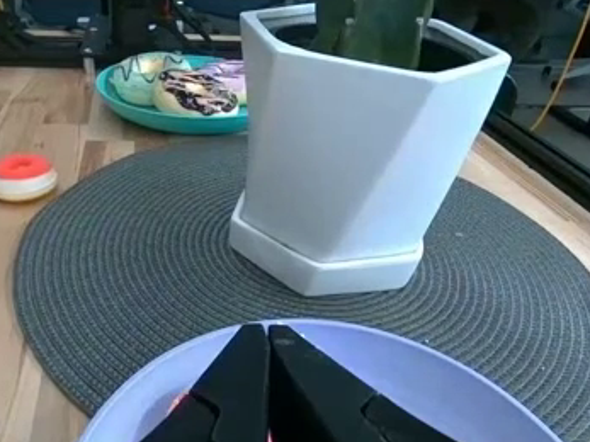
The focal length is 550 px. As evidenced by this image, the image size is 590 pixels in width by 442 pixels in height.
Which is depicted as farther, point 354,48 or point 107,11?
point 107,11

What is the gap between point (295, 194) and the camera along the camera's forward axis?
11.97 inches

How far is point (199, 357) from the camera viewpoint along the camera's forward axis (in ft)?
0.823

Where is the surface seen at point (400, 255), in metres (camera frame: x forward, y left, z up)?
(0.335, -0.060, -0.021)

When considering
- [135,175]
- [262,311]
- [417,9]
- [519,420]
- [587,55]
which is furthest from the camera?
[587,55]

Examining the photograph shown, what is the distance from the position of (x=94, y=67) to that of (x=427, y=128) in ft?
1.660

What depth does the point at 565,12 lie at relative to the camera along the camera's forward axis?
3.398 metres

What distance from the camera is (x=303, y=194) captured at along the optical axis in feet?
0.989

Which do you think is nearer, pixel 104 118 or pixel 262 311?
pixel 262 311

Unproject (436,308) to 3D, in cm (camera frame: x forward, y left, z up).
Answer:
(33.7, -8.1, -5.2)

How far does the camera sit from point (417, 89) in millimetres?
254

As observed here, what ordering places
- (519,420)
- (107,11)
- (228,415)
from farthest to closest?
(107,11) → (519,420) → (228,415)

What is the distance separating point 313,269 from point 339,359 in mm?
66

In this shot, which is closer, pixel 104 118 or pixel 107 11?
pixel 104 118

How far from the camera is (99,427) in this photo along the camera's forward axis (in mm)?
200

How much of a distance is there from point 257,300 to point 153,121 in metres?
0.251

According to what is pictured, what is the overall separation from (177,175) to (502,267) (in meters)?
0.248

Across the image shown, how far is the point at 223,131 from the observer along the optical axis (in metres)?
0.521

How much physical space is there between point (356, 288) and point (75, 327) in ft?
0.534

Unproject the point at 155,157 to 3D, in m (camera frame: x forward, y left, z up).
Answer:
(0.472, 0.122, 0.055)

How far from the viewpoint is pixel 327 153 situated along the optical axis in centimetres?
28.2

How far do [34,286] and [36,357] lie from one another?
0.192 ft

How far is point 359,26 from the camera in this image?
27.6 cm
